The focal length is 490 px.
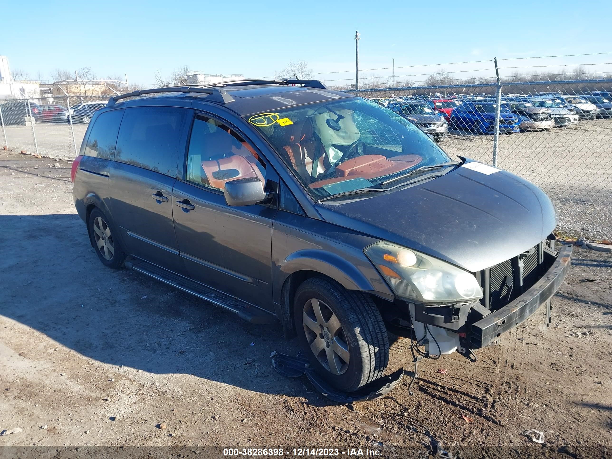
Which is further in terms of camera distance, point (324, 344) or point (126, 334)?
point (126, 334)

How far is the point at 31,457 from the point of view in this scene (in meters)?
2.93

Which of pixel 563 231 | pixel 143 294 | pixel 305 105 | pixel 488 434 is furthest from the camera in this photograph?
pixel 563 231

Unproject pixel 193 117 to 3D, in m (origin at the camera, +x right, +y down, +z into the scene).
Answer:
(-0.98, -0.97, 4.26)

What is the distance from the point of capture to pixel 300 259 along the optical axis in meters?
3.29

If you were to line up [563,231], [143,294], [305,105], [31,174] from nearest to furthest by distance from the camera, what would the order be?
[305,105] → [143,294] → [563,231] → [31,174]

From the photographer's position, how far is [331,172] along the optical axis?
3.66 m

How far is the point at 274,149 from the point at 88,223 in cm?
340

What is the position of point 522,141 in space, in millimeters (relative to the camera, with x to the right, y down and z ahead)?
(7553, -3075, 17141)

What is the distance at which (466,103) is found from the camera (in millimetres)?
12844

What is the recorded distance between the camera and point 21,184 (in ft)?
36.0

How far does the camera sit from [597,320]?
4172 millimetres

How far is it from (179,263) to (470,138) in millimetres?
10874

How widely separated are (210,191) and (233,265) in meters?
0.64

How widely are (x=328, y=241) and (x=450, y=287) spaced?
798 mm

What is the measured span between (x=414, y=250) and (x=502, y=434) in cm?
120

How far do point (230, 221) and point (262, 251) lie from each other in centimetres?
39

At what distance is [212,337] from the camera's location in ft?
14.0

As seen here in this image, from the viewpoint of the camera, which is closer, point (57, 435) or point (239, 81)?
point (57, 435)

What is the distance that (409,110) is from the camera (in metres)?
11.5

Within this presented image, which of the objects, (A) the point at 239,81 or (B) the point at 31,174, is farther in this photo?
(B) the point at 31,174

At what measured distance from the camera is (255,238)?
3666 mm

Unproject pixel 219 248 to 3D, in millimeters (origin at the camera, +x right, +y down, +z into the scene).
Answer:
(-702, 154, 4000)
